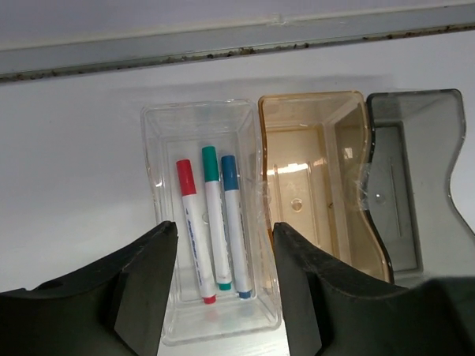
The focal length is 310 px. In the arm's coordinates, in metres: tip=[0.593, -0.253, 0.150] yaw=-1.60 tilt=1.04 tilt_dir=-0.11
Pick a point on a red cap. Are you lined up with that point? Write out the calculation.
Red cap: at (185, 173)
Spot straight below the gripper: (210, 232)
Offset right in the image ≈ -0.021 m
Offset up in the image ≈ 0.048 m
Image right, in the arm's axes = (cos(yaw), sin(yaw)) = (cos(-1.60), sin(-1.60)) = (-0.029, -1.000)
Image up, in the arm's axes = (-sin(yaw), cos(yaw)) = (1.000, -0.029)
Move = offset right · image right + offset up · image up = -0.021 · (-0.029, -1.000) + 0.048 · (1.000, -0.029) = (0.049, 0.020) m
Target = tip + move = (0.593, -0.253) + (0.049, 0.020) = (0.642, -0.233) m
Distance to move = √(0.049² + 0.020²) = 0.053 m
Lined up (within 0.02 m)? 0.053 ≥ 0.02, so no
